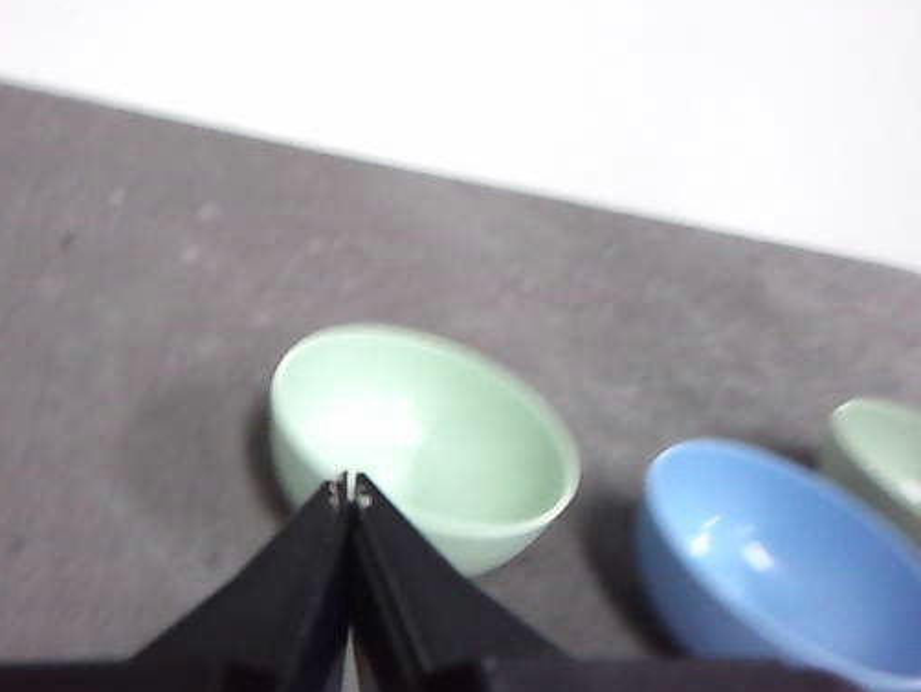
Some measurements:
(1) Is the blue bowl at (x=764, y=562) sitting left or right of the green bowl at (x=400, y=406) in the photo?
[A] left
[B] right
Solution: B
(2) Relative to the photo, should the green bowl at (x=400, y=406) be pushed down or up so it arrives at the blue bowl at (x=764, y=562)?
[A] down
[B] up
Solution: A
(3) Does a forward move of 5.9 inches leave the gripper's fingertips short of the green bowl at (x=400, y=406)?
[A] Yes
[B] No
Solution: A
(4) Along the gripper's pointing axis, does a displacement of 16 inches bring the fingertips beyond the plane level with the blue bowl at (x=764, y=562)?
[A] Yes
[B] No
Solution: A
